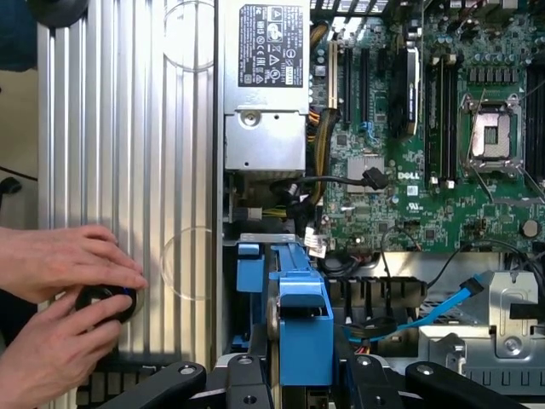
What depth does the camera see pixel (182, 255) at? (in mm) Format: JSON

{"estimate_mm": 436}

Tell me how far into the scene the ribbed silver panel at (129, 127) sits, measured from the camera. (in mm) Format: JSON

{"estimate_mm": 433}

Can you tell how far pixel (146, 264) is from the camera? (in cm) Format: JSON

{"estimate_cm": 43.6}

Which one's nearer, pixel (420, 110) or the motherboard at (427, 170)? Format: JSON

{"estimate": "pixel (420, 110)"}

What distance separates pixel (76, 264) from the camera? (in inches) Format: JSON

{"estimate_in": 14.2}

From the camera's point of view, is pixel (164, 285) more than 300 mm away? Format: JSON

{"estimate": true}

